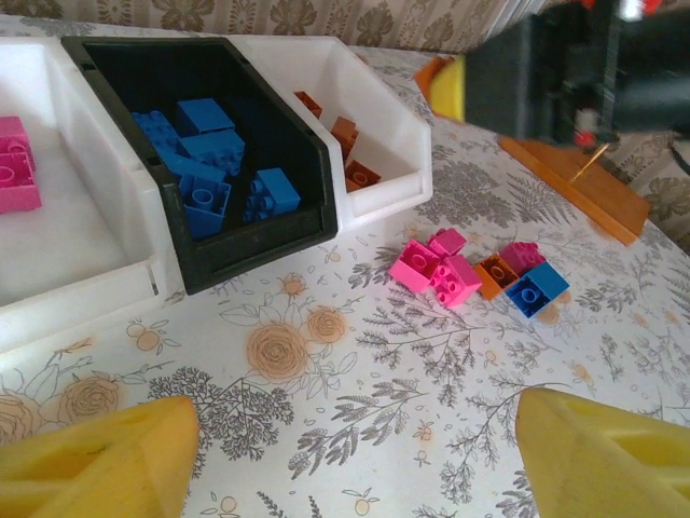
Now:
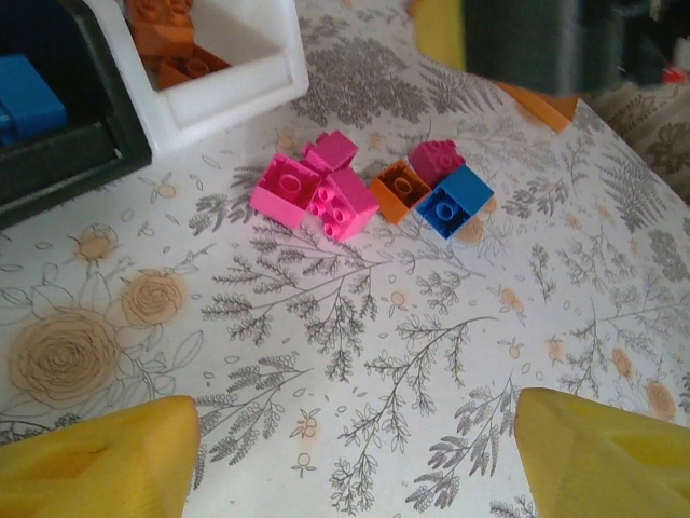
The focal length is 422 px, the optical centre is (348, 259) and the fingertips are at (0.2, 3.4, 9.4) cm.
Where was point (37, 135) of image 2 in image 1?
[282, 214]
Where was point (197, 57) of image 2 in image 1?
[360, 171]
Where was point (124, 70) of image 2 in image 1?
[334, 180]
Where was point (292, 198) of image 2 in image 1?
[420, 270]
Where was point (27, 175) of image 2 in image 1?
[273, 237]
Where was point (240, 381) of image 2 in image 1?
[380, 391]
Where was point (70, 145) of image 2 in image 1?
[298, 221]
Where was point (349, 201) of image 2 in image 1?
[461, 277]
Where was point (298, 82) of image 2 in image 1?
[426, 192]
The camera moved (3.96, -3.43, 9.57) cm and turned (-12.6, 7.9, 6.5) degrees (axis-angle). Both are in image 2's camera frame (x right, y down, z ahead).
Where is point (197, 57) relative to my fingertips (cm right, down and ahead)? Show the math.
In image 1: (360, 171)
Lens distortion: small
With the camera's turn undone = (360, 171) rotated by (12.6, -7.9, -6.5) degrees = (284, 69)
Parallax in x = 284 - 197 = 87 px
Pixels from centre = 284 - 348 = -64 px
Depth = (focal length * move right - pixels from centre * move ahead) / parallax = (422 * 3.96 - (-64) * 9.57) / 87 = (1671.12 - (-612.48)) / 87 = 2283.6 / 87 = 26.2 cm
Right of the camera ≈ -9.5 cm
Down from the camera ≈ -12.7 cm
Offset = (right, down, depth) - fingertips = (-9.5, -12.7, 26.2) - (0.2, 3.4, 9.4) = (-9.7, -16.1, 16.8) cm
Would closing now pinch that exact spot? no
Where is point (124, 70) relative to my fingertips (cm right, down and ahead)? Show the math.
In image 1: (334, 180)
Lens distortion: small
With the camera's turn undone = (334, 180) rotated by (12.6, -7.9, -6.5) degrees = (257, 82)
Parallax in x = 257 - 124 = 133 px
Pixels from centre = 257 - 348 = -91 px
Depth = (focal length * move right - pixels from centre * move ahead) / parallax = (422 * 3.96 - (-91) * 9.57) / 133 = (1671.12 - (-870.87)) / 133 = 2541.99 / 133 = 19.1 cm
Right of the camera ≈ -10.3 cm
Down from the camera ≈ -8.7 cm
Offset = (right, down, depth) - fingertips = (-10.3, -8.7, 19.1) - (0.2, 3.4, 9.4) = (-10.5, -12.1, 9.7) cm
Would closing now pinch that exact spot? no
